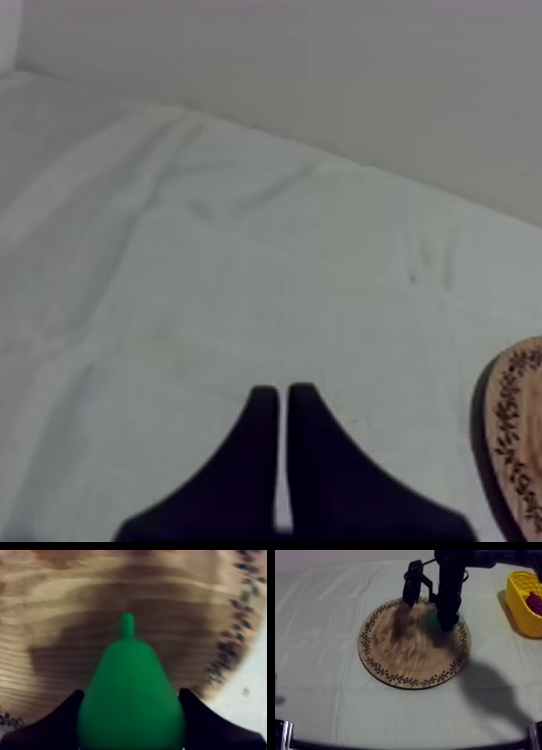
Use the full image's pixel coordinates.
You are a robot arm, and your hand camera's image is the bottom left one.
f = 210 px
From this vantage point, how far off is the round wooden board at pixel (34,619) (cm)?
13.1
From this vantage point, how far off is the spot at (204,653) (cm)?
14.4
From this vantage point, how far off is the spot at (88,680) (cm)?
15.3
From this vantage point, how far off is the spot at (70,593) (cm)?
12.6
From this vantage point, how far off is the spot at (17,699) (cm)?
15.2
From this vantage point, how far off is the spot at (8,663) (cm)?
14.2
